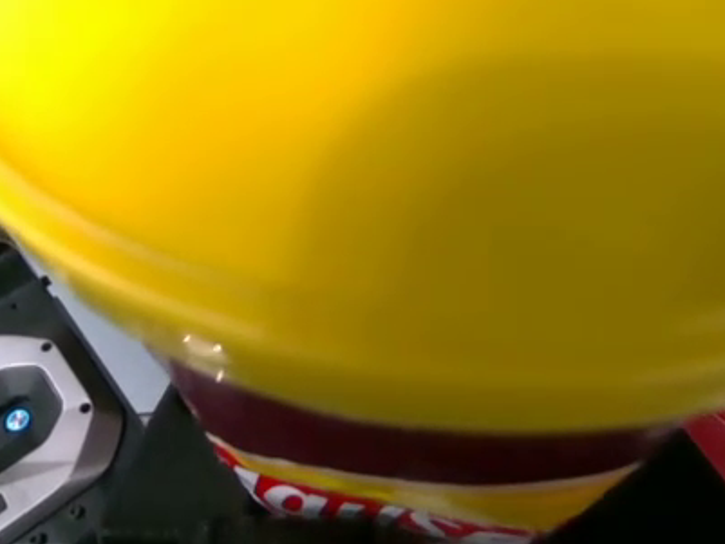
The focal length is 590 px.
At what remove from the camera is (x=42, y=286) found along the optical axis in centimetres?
46.2

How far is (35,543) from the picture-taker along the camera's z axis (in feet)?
1.217

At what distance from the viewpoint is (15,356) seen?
420 mm

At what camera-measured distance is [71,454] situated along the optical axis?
1.271 ft

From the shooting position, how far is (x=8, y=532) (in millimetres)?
366

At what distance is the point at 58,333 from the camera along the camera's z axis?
0.438m

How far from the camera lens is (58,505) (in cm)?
37.8

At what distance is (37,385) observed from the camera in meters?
0.418
